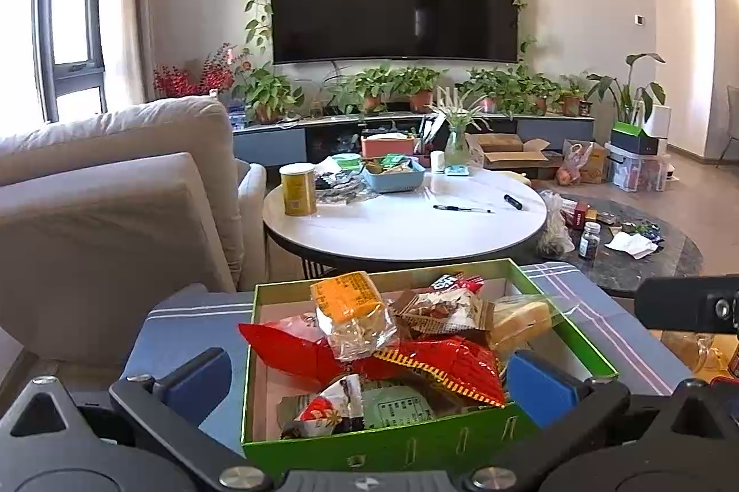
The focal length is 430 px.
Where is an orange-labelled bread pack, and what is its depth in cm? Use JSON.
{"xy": [349, 310], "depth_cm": 28.3}
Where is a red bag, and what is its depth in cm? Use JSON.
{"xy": [441, 362], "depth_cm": 28.7}
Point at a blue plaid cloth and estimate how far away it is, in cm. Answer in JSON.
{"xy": [183, 327], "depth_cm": 46.8}
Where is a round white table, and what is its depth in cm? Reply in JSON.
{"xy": [401, 235], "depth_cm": 93.0}
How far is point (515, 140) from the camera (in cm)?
253.3
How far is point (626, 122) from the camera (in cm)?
265.7
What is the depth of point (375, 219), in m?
1.019
